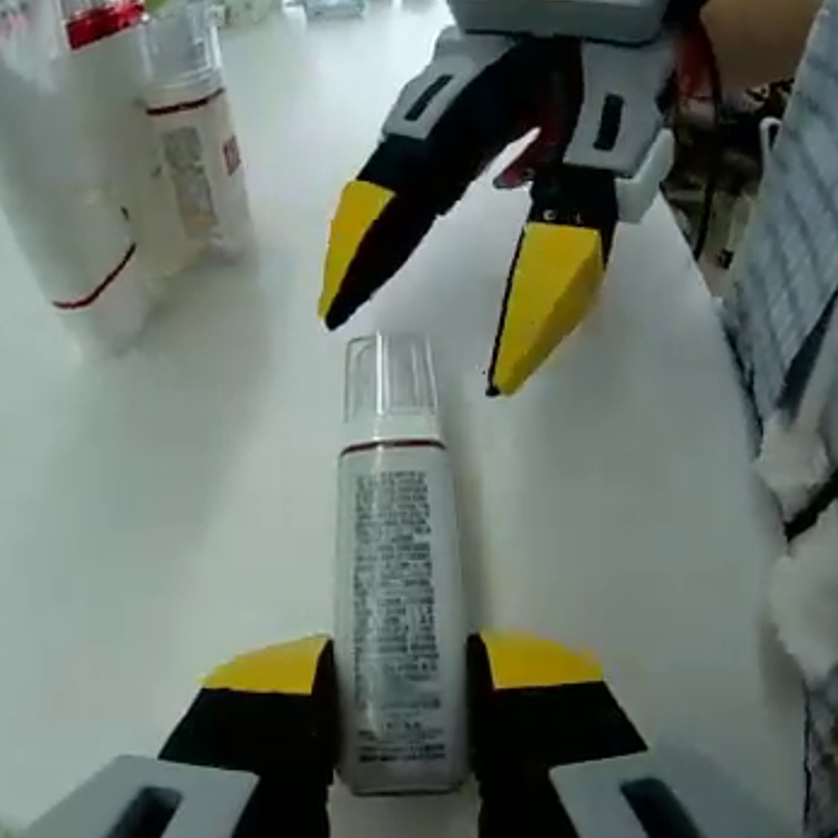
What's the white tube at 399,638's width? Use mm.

Roughly 26 mm

